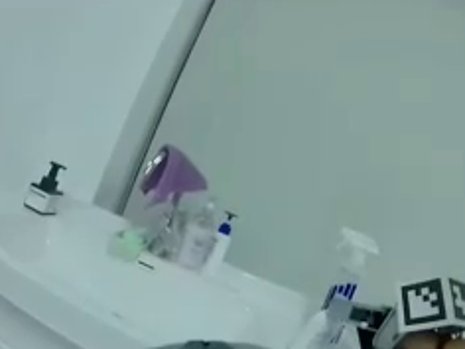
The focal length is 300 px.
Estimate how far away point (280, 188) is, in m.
0.977
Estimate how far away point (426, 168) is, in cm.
90.7
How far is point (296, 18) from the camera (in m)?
1.010
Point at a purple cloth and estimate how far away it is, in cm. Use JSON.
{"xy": [174, 174], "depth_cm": 66.2}
